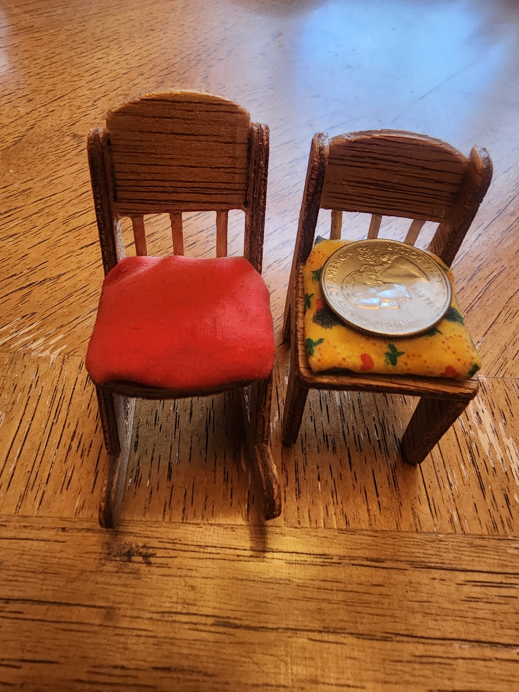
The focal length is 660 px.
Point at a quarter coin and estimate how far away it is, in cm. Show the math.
Pixel: (385, 288)
Edge pixels: (321, 274), (449, 302)
Size in the image = √((449 - 321)² + (302 - 274)²) = 131 px
Physical size ≈ 2.5 cm
Distance from the camera = focal length × physical size / size in the image = 660 × 2.5 / 131 = 12.6 cm
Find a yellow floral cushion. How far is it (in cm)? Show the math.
Pixel: (383, 351)
Edge pixels: (305, 312), (480, 366)
Size in the image = √((480 - 305)² + (366 - 312)²) = 183 px
Physical size ≈ 3.3 cm
Distance from the camera = focal length × physical size / size in the image = 660 × 3.3 / 183 = 11.9 cm
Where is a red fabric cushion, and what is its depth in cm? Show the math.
Pixel: (182, 324)
Edge pixels: (94, 328), (271, 320)
Size in the image = √((271 - 94)² + (328 - 320)²) = 177 px
Physical size ≈ 3.1 cm
Distance from the camera = focal length × physical size / size in the image = 660 × 3.1 / 177 = 11.6 cm
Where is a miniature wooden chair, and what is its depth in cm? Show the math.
Pixel: (159, 288)
Edge pixels: (114, 520), (176, 91)
Size in the image = √((176 - 114)² + (520 - 91)²) = 433 px
Physical size ≈ 7.9 cm
Distance from the camera = focal length × physical size / size in the image = 660 × 7.9 / 433 = 12.0 cm
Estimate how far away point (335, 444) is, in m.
0.145
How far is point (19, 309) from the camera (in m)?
0.165
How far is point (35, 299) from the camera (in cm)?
16.7
